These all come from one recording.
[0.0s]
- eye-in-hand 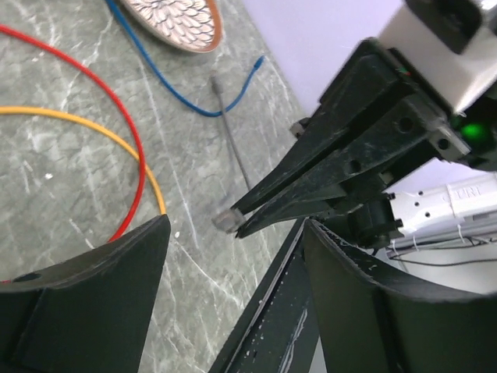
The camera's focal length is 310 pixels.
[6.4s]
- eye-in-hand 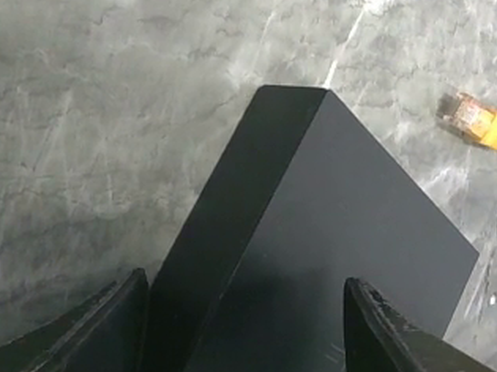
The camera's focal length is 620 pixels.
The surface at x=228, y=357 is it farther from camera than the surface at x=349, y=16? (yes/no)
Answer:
No
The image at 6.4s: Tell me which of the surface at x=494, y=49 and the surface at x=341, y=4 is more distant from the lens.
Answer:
The surface at x=494, y=49, it's more distant.
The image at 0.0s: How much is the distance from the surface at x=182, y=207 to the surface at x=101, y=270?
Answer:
~0.292 metres
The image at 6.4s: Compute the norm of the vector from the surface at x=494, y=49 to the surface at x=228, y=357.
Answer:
Somewhere around 0.172 metres.
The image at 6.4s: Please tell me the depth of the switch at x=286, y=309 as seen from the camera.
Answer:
About 0.152 metres.
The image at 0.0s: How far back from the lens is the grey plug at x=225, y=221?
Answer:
Its depth is about 0.169 metres.
